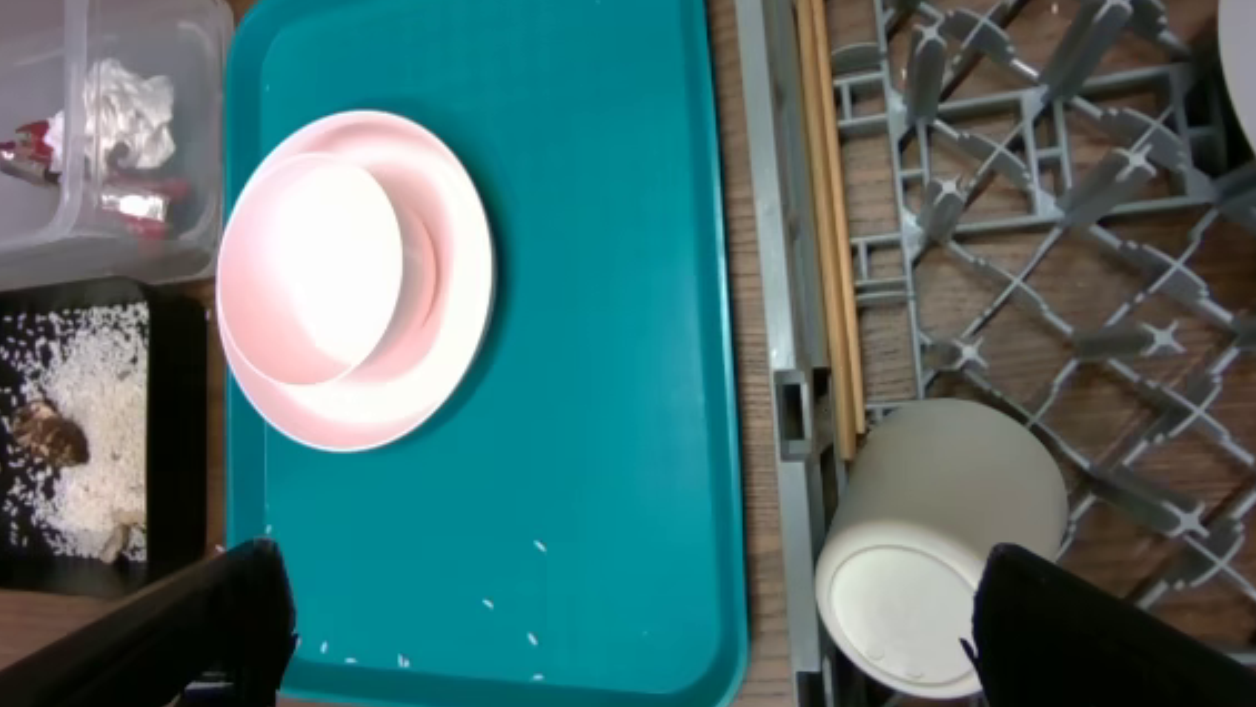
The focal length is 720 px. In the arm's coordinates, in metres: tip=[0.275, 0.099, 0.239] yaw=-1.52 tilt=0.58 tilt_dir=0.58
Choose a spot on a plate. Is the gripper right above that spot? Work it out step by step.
Plate: pixel (347, 416)
Going straight down, the gripper lands at: (771, 452)
Gap right in the image ~ -0.240 m
Gap up in the image ~ -0.003 m
Image right, in the arm's axes = (cos(yaw), sin(yaw)) = (cos(-1.52), sin(-1.52)) = (0.051, -0.999)
Image up, in the arm's axes = (-sin(yaw), cos(yaw)) = (0.999, 0.051)
Move = gap right * image right + gap up * image up = -0.240 * (0.051, -0.999) + (-0.003) * (0.999, 0.051) = (-0.015, 0.240) m
New position = tip + move = (0.275, 0.099) + (-0.015, 0.240) = (0.260, 0.339) m
Distance to move = sqrt((-0.015)**2 + 0.240**2) = 0.240 m
Lined up (within 0.02 m)? 0.240 >= 0.02, so no
